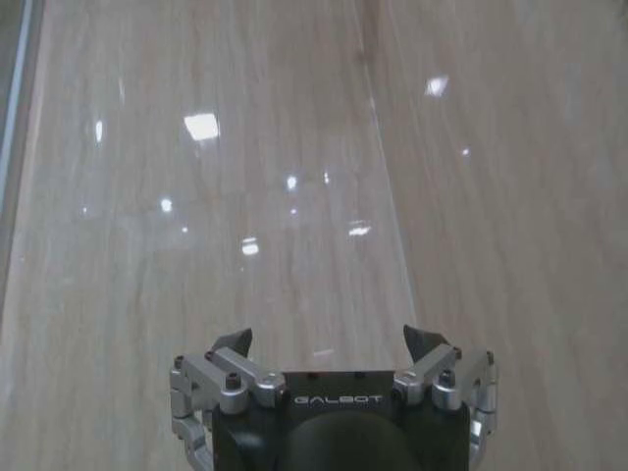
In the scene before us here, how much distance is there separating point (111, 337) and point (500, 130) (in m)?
0.930

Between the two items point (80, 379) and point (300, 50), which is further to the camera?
point (300, 50)

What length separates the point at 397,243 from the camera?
876 millimetres

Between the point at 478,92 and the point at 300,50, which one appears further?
the point at 300,50

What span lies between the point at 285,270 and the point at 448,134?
0.490m

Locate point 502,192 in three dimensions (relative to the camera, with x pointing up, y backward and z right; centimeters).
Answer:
(4.8, -41.6, 24.6)

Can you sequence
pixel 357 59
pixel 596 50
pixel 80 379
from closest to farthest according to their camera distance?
pixel 596 50
pixel 80 379
pixel 357 59

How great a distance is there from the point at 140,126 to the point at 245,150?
0.323 meters

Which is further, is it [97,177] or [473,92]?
[97,177]

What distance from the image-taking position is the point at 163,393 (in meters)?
0.769

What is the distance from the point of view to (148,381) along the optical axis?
0.793m

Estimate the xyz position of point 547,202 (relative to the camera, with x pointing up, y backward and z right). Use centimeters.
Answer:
(3.2, -34.3, 25.2)

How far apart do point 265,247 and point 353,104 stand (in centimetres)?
42.3

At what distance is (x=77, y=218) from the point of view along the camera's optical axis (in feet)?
2.868

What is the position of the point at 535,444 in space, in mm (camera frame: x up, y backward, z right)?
(-196, -400, 279)

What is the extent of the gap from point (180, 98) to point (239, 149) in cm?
23.2

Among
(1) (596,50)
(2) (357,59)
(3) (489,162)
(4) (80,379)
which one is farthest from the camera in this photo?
(2) (357,59)

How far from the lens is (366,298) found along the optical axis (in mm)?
844

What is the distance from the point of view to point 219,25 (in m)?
1.014

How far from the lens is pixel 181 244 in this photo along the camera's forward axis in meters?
0.871

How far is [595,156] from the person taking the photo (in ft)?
0.928

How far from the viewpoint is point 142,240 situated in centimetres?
86.5

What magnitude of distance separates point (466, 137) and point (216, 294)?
65.9 cm
